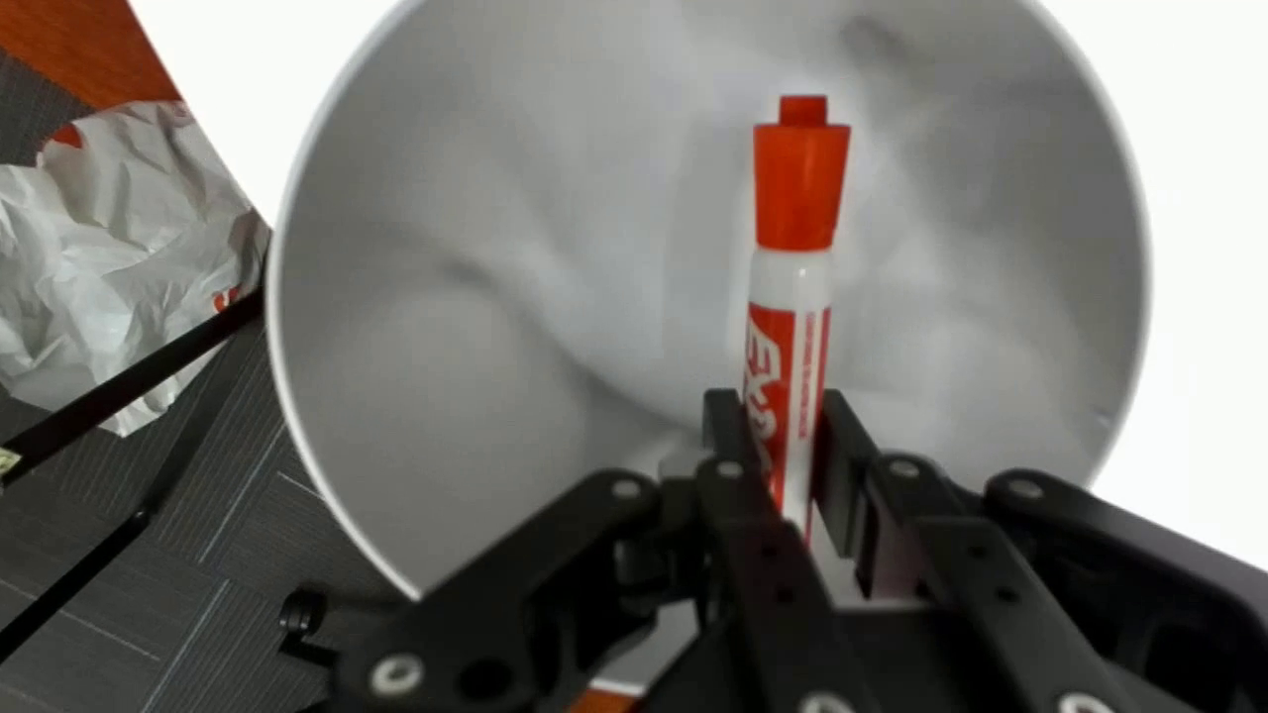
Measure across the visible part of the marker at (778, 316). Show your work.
Actual size: about 1.6 cm
Edges: (747, 313), (829, 322)
Size in the image = sqrt((829 - 747)^2 + (322 - 313)^2) = 82 px
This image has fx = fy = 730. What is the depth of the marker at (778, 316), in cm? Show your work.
Distance = focal length * actual size / size in the image = 730 * 1.6 / 82 = 14.2 cm
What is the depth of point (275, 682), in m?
1.302
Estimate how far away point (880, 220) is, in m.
0.187
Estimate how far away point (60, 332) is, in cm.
78.2
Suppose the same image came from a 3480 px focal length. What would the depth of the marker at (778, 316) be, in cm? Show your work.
Distance = focal length * actual size / size in the image = 3480 * 1.6 / 82 = 67.9 cm
